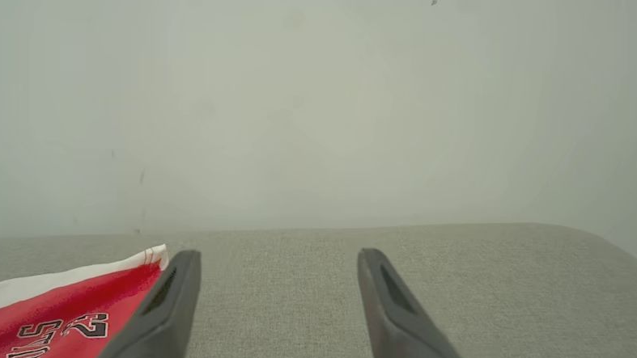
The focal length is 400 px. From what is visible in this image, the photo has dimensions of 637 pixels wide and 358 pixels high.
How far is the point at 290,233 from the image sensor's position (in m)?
0.398

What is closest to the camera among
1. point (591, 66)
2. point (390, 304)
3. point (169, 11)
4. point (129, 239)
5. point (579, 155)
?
point (390, 304)

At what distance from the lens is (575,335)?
0.270 m

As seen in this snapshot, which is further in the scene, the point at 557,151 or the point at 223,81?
the point at 557,151

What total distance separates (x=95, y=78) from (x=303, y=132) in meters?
0.262

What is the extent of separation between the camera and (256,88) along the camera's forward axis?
0.488 metres

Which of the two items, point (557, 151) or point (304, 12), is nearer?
point (304, 12)

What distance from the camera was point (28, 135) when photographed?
49.5 cm

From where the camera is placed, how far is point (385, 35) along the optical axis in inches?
18.63

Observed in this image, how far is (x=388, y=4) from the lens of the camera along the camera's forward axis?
1.512 feet

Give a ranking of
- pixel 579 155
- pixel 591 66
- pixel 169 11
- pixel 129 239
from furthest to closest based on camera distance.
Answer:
1. pixel 579 155
2. pixel 591 66
3. pixel 169 11
4. pixel 129 239

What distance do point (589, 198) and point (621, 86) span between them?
15.3cm

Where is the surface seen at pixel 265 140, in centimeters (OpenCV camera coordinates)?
(-6.9, -4.9, 51.4)

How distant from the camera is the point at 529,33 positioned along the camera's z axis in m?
0.481

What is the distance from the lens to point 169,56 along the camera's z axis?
0.469 meters

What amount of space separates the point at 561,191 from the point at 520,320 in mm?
354

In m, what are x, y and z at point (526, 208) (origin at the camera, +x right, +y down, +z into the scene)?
(0.291, 0.042, 0.573)

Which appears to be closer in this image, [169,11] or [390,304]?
[390,304]

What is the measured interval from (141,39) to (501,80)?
0.428 meters

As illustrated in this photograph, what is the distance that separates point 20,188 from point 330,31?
1.537 ft

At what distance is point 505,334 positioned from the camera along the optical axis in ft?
0.871

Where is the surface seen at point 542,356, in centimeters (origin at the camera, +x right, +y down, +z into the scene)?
(14.4, 11.4, 25.1)

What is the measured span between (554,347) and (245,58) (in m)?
0.411
